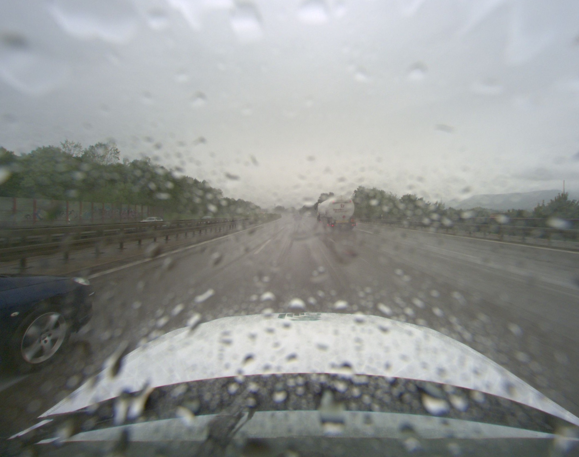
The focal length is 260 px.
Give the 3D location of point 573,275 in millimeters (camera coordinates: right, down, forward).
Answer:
(6536, 1063, 5937)

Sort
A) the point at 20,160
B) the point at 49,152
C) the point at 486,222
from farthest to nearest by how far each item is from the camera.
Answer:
the point at 49,152
the point at 20,160
the point at 486,222

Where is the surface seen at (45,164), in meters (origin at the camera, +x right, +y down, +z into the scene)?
(-54.86, -14.39, 60.22)

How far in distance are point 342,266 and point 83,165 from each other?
69.4 metres

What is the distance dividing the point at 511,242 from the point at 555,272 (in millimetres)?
7458

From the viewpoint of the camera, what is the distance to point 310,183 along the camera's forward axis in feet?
75.6

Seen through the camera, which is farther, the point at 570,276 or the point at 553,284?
the point at 570,276

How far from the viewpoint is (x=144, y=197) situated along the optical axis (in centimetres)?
6506

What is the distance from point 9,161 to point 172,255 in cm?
5800

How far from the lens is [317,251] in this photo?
2318cm

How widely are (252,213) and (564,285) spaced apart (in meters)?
50.2

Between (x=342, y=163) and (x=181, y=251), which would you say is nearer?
(x=181, y=251)

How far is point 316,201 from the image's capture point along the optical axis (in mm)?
23243

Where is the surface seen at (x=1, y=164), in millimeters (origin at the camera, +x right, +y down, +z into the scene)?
(-49359, -10895, 46130)

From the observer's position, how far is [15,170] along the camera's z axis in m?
46.2

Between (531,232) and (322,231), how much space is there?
46.2 ft

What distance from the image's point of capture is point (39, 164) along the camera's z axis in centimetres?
4934

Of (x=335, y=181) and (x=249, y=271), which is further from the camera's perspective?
(x=335, y=181)

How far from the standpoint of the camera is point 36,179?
131 ft

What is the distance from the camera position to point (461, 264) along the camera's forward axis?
7578mm

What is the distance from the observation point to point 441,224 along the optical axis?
19.8 m

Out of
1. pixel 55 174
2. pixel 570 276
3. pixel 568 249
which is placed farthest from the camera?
pixel 55 174

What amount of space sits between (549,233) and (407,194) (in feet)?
193
